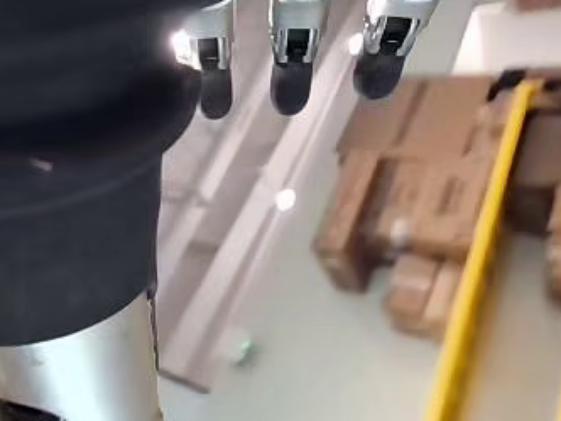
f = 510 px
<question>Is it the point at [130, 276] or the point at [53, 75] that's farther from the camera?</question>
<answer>The point at [130, 276]</answer>
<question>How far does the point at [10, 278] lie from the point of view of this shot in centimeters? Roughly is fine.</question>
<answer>6 centimeters</answer>
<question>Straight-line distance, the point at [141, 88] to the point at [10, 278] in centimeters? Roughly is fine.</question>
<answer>3 centimeters</answer>
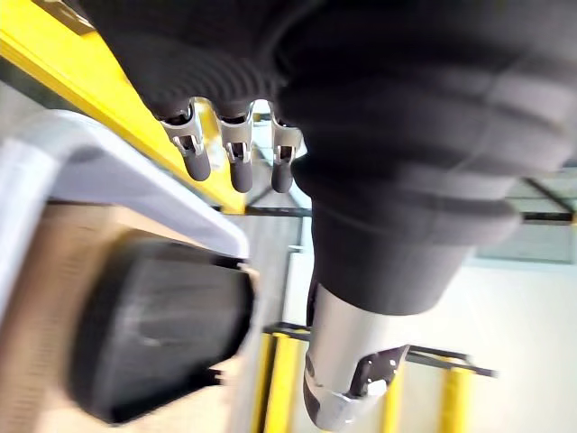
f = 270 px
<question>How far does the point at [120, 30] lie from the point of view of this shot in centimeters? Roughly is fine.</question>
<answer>6 centimeters</answer>
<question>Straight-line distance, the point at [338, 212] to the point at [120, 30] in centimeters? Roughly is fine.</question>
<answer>7 centimeters</answer>
